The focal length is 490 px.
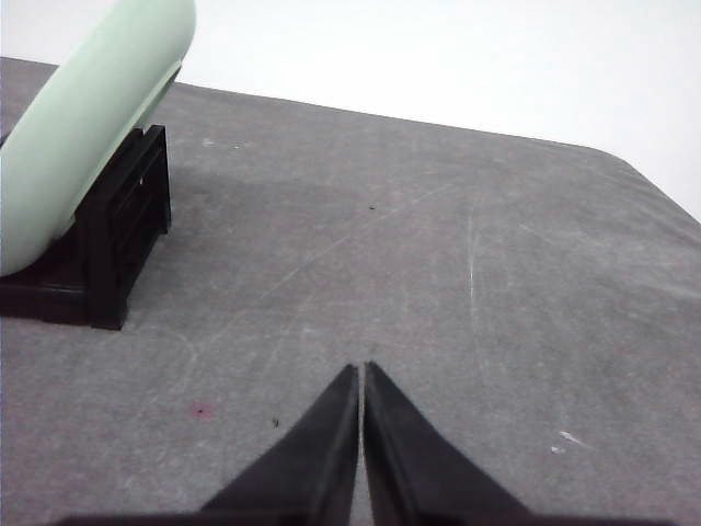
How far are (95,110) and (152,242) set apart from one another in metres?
0.157

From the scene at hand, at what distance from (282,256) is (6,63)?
0.525m

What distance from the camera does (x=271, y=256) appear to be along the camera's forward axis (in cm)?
36.4

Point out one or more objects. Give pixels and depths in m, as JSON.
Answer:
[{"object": "table", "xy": [471, 297], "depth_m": 0.363}]

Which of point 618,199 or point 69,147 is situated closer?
point 69,147

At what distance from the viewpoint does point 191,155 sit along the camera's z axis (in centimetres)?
48.6

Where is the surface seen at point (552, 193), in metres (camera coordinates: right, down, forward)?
(0.217, -0.077, 0.559)

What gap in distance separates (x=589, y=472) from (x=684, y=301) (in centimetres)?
22.6

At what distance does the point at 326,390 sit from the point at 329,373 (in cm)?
17.9

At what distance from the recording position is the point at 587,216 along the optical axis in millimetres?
520

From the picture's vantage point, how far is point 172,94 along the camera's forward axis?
62.0 centimetres

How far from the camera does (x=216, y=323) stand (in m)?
0.297

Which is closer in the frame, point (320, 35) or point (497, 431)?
point (497, 431)

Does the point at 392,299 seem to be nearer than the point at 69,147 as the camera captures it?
No

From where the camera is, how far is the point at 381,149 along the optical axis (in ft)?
1.922

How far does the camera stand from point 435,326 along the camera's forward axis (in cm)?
32.9

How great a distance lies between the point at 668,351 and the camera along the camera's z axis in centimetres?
34.8

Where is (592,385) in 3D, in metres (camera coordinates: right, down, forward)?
(0.143, 0.076, 0.307)
